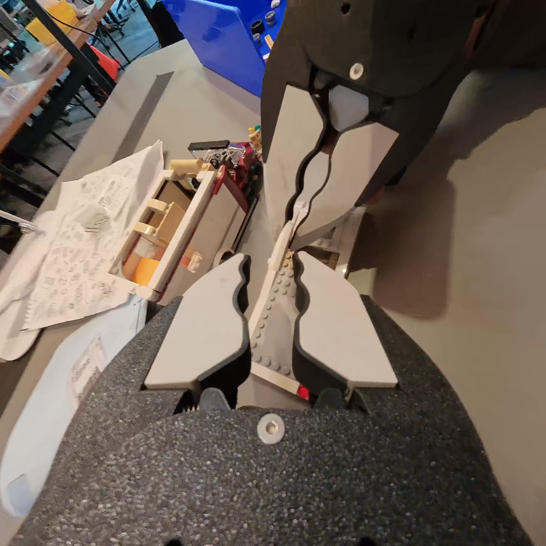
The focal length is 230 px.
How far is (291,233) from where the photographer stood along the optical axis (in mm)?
158

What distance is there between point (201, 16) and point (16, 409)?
502mm

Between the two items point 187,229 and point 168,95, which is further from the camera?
point 168,95

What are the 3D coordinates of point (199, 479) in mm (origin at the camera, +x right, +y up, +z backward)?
(-14, -38, -43)

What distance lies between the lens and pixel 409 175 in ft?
0.668

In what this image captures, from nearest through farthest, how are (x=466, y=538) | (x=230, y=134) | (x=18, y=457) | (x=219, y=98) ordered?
(x=466, y=538), (x=18, y=457), (x=230, y=134), (x=219, y=98)

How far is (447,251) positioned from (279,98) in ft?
0.509

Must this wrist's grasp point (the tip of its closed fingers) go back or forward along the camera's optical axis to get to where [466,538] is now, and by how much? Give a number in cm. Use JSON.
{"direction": "back", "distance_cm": 10.7}

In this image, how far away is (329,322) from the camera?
0.081 meters

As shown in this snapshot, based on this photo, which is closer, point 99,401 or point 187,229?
point 99,401

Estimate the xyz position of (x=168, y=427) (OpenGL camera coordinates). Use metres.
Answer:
(-0.023, -0.034, -0.050)

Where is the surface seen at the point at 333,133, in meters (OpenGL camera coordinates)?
(0.043, 0.099, -0.162)

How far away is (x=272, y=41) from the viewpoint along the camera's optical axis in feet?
1.193

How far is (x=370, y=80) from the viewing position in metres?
0.107

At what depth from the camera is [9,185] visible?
4.525 ft

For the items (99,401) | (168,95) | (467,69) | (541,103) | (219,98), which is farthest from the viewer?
(168,95)

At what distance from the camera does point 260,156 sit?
25.5cm

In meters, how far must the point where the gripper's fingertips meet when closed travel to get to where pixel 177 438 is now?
0.107

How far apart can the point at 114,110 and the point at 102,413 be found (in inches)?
25.37

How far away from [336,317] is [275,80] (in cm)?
12.7

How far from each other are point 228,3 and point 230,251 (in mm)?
476

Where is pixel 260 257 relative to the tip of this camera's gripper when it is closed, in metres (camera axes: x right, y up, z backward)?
(-0.012, 0.006, -0.079)

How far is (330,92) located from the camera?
5.23 inches

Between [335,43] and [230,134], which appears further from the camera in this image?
[230,134]

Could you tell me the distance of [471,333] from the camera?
146 mm

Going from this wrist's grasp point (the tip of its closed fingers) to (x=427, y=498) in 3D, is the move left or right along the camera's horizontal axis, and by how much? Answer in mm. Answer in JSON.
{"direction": "right", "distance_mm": 28}

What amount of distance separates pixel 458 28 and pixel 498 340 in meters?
0.161
